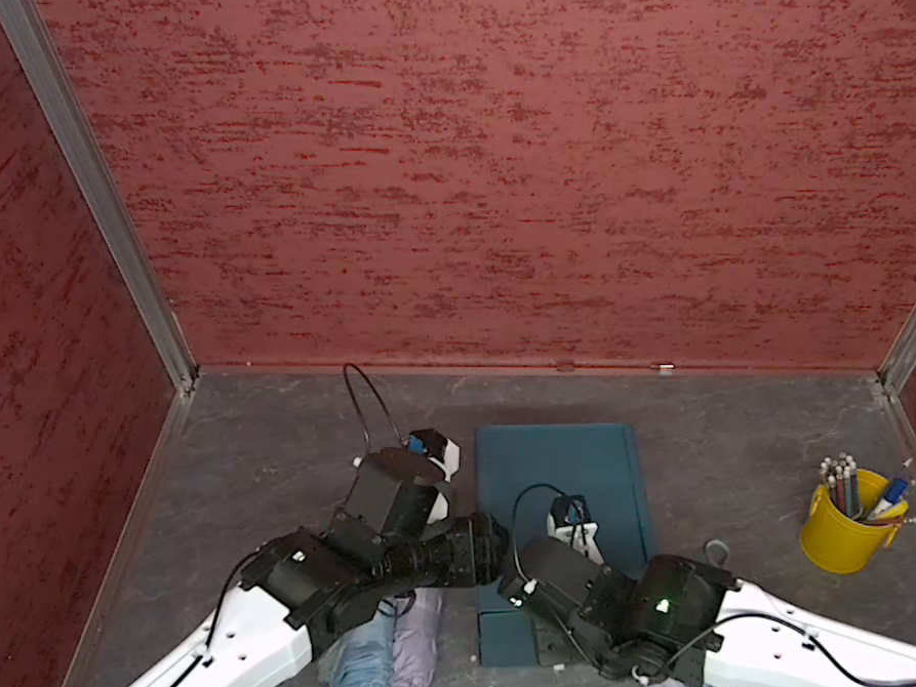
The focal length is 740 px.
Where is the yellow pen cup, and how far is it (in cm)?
(832, 539), 94.9 cm
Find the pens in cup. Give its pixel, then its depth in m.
(840, 472), 0.894 m
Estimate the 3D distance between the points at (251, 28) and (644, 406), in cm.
74.8
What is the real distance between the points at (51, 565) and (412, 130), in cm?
70.3
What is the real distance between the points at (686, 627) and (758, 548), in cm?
58.2
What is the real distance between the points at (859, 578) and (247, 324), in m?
0.994
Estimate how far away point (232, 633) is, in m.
0.493
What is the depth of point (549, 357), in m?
1.260
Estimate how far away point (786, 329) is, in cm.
120.1
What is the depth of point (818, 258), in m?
1.098
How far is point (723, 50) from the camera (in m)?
0.866
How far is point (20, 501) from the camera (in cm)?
85.6
